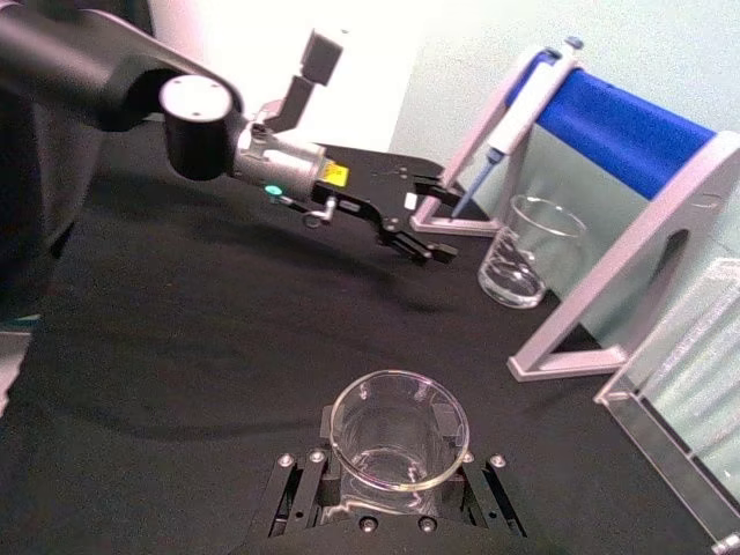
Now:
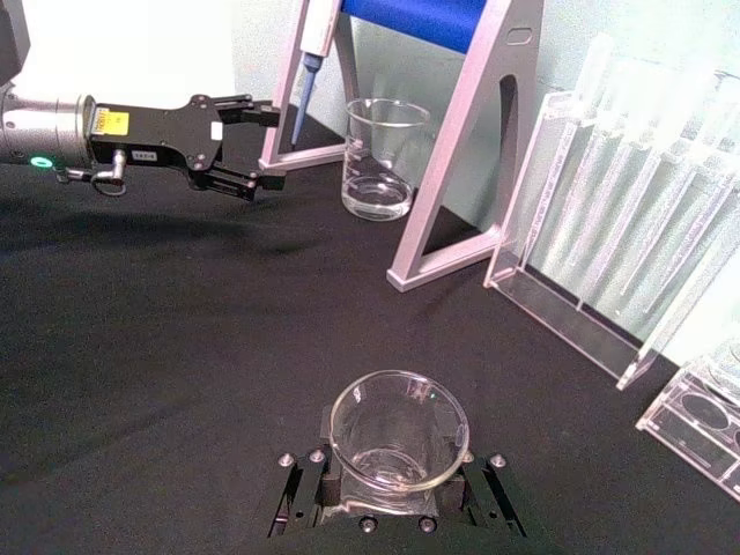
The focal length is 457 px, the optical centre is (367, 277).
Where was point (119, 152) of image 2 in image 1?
[333, 198]
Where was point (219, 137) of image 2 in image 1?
[411, 206]
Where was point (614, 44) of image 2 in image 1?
out of view
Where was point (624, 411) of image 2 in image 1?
out of view
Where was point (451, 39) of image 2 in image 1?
[637, 182]
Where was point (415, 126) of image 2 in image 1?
[571, 237]
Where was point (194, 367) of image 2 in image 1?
[336, 390]
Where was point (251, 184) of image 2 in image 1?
[427, 254]
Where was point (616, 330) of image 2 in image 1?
[722, 491]
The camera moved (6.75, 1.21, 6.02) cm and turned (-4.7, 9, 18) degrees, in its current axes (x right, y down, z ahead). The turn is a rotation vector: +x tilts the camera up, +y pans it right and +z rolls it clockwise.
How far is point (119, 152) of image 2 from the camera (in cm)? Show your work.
In image 1: (333, 198)
Lens distortion: small
Corrected for the turn = (333, 198) rotated by (4.7, -9, -18) degrees = (229, 183)
Disparity in x = 229 − 119 = 110 px
Pixels from centre = 229 − 367 = -138 px
Depth = (focal length × move right − pixels from centre × move ahead) / disparity = (457 × 6.75 − (-138) × 6.02) / 110 = (3084.75 − (-830.76)) / 110 = 3915.51 / 110 = 35.6 cm
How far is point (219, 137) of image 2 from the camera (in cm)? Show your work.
In image 1: (411, 206)
Lens distortion: small
Corrected for the turn = (411, 206) rotated by (4.7, -9, -18) degrees = (310, 168)
Disparity in x = 310 − 219 = 91 px
Pixels from centre = 310 − 367 = -57 px
Depth = (focal length × move right − pixels from centre × move ahead) / disparity = (457 × 6.75 − (-57) × 6.02) / 91 = (3084.75 − (-343.14)) / 91 = 3427.89 / 91 = 37.7 cm
